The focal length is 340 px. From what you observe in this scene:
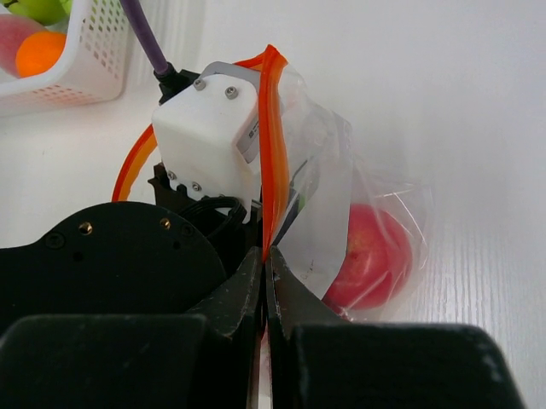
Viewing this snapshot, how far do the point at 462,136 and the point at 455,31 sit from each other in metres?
0.099

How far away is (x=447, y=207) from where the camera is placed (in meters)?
0.274

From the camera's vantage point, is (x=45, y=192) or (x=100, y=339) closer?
(x=100, y=339)

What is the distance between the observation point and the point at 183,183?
0.592 feet

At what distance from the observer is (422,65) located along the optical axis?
300 millimetres

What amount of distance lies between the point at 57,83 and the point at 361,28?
29.1cm

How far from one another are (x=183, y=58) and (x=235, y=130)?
0.293 metres

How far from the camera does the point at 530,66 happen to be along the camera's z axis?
273 millimetres

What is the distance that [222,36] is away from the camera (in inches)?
14.67

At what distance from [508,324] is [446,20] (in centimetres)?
26.4

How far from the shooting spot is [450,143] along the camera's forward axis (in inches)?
11.09

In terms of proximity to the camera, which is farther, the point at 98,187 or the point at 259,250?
the point at 98,187

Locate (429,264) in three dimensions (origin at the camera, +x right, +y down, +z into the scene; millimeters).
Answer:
(128, 47, 271)

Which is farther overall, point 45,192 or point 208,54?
point 45,192

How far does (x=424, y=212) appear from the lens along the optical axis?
0.279 metres

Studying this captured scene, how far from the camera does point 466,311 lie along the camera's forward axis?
25.8 centimetres

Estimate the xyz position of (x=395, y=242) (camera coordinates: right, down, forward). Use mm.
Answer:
(101, 29, 274)

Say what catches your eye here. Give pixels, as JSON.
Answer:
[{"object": "orange-red zipper strip", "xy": [273, 128]}]
